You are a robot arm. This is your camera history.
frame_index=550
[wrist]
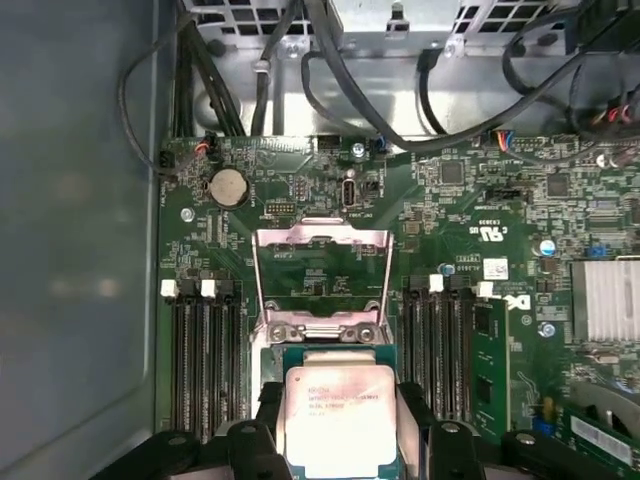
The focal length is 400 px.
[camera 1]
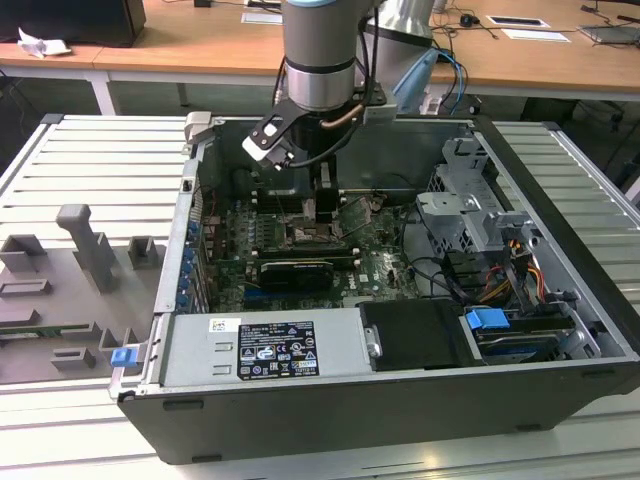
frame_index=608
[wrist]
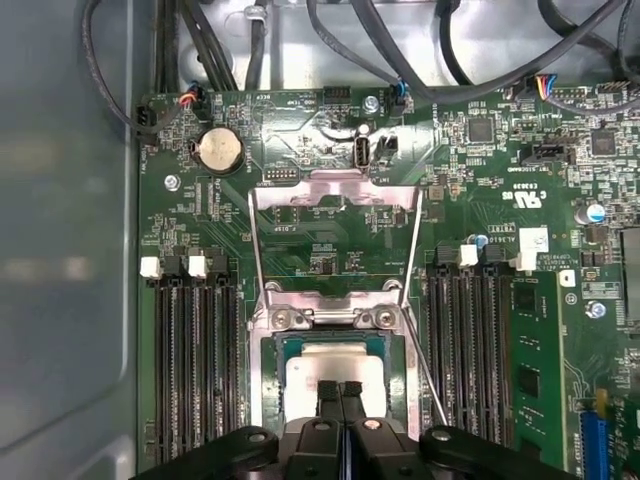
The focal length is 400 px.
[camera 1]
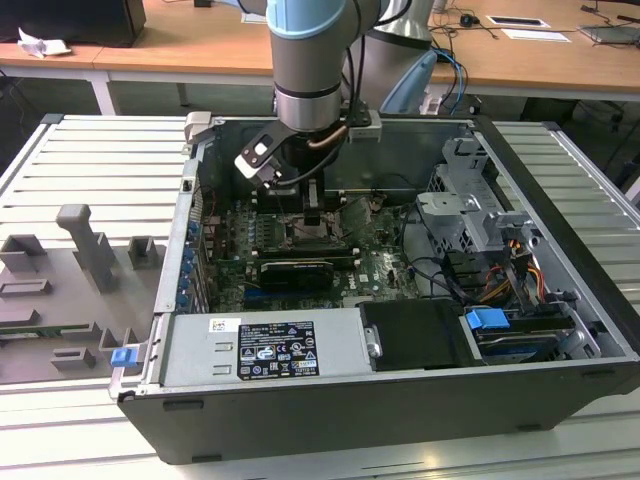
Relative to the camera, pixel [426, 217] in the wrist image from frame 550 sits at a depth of 8.6 inches.
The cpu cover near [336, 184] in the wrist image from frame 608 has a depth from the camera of 7.1 inches.
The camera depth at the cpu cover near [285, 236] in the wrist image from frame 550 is 8.5 inches.
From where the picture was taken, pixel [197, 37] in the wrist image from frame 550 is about 9.0 inches away.
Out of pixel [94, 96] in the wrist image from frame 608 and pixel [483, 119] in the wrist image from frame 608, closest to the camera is pixel [94, 96] in the wrist image from frame 608.
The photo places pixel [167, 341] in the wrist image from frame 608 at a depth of 7.0 inches.
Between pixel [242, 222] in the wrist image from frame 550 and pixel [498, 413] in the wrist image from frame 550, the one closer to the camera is pixel [498, 413] in the wrist image from frame 550.
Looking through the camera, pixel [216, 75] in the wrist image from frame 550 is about 9.1 inches away.
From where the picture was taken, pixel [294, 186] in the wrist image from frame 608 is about 7.2 inches away.
